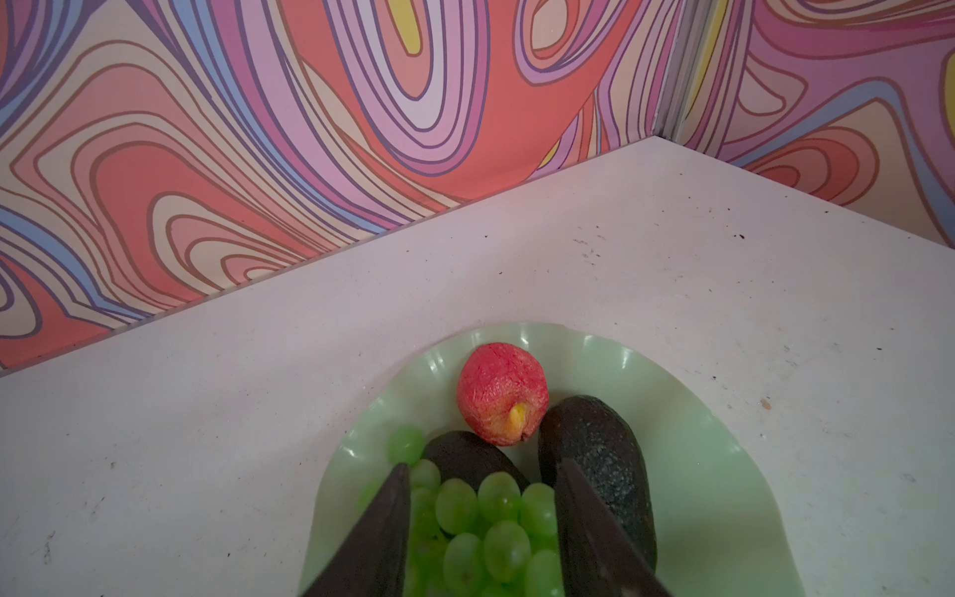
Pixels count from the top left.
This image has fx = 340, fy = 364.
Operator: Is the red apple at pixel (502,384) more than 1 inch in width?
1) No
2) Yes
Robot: 2
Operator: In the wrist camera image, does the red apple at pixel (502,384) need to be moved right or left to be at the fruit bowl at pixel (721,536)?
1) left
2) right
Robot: 2
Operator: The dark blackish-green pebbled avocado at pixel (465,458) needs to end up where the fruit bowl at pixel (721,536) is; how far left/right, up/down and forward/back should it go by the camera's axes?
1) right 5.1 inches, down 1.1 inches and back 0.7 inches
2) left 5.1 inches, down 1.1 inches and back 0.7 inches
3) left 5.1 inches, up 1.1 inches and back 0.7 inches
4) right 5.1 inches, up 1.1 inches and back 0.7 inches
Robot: 1
